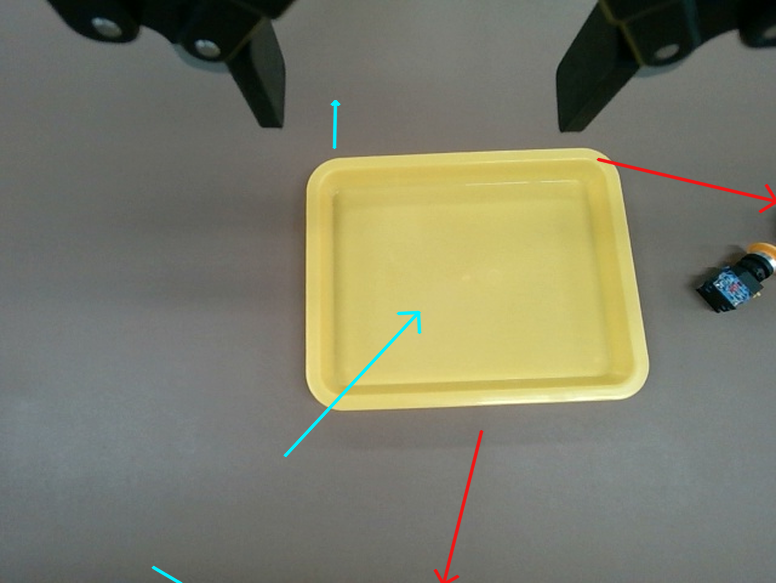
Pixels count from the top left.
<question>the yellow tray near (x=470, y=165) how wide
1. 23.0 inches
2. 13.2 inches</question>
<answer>2. 13.2 inches</answer>
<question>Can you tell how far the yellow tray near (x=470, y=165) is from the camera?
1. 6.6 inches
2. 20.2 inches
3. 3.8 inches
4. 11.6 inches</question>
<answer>2. 20.2 inches</answer>
